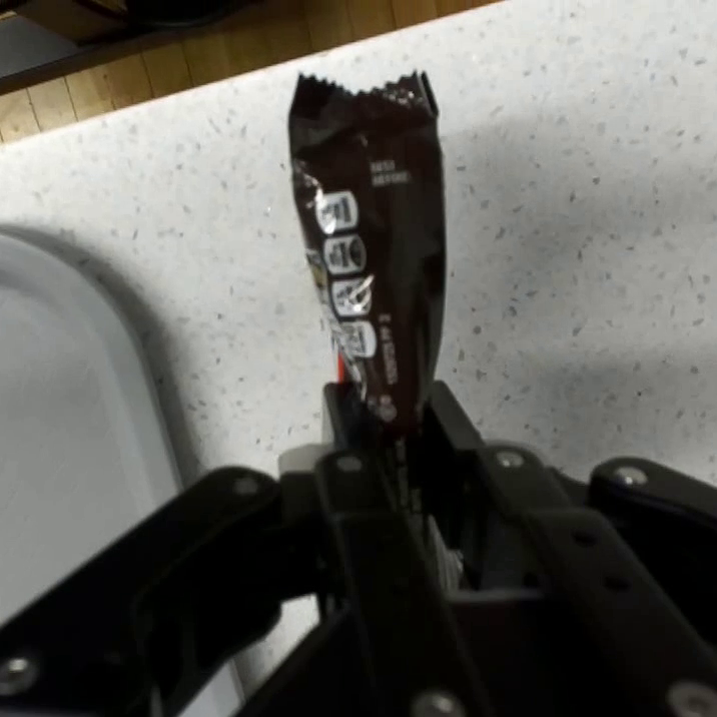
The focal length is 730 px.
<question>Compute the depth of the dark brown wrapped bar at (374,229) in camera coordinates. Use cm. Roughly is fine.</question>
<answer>13 centimeters</answer>
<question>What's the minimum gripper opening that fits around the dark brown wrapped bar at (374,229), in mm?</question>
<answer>23 millimeters</answer>
